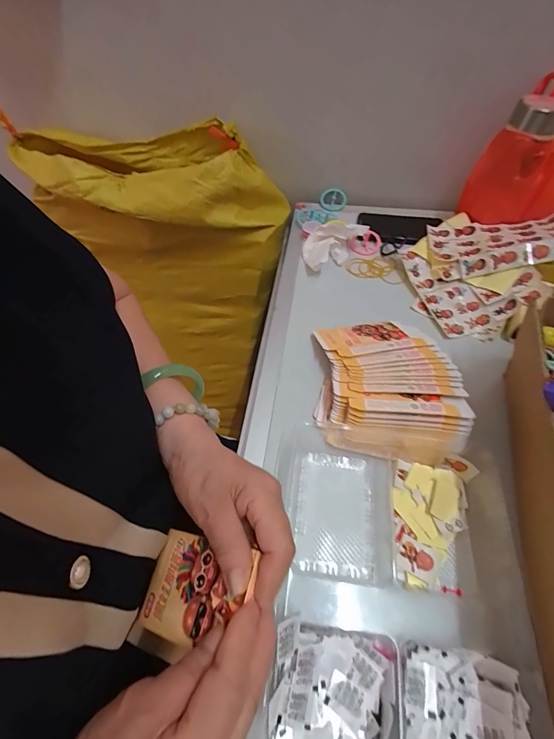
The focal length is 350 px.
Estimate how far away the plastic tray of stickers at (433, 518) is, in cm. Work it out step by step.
Endpoints: (452, 457), (433, 592)
Real size ~ 13.7 cm
Size in pixels = sqrt((452 - 433)**2 + (592 - 457)**2) = 136 px
Distance from the camera = focal length * real size / size in pixels = 350 * 13.7 / 136 = 35.3 cm
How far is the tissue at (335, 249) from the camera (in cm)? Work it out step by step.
Endpoints: (302, 229), (368, 229)
Real size ~ 11.0 cm
Size in pixels = 368 - 302 = 66 px
Distance from the camera = focal length * real size / size in pixels = 350 * 11.0 / 66 = 58.3 cm
